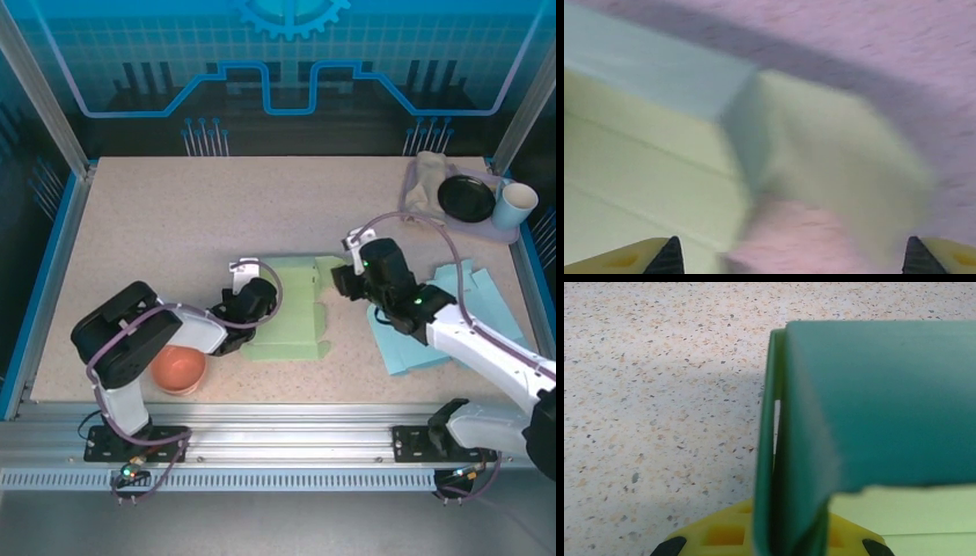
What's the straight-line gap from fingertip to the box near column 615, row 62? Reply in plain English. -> The gap between the jaw tips and the box near column 615, row 62 is about 119 mm.
